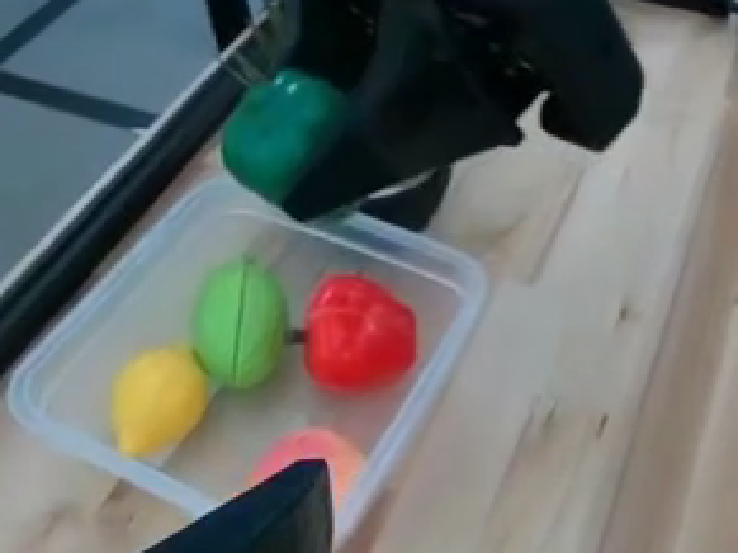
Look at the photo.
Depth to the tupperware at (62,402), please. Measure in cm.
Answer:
39.0
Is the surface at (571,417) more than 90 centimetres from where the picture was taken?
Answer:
no
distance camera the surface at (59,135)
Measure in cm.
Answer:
205.5
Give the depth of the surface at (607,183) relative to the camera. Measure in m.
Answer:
0.526
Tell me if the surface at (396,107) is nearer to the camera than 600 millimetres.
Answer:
yes
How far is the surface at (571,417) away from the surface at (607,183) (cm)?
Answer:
18.2
